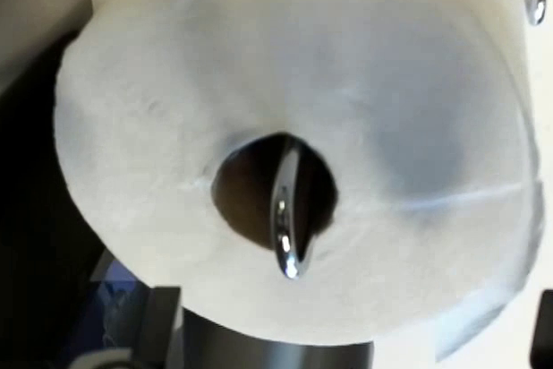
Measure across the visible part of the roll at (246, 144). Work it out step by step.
Real span ≈ 14.0 cm
Endpoints: (55, 131), (536, 164)
Apparent span = sqrt((536 - 55)^2 + (164 - 131)^2) = 482 px
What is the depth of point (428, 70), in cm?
15.9
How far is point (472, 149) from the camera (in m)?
0.171
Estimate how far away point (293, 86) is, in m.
0.172
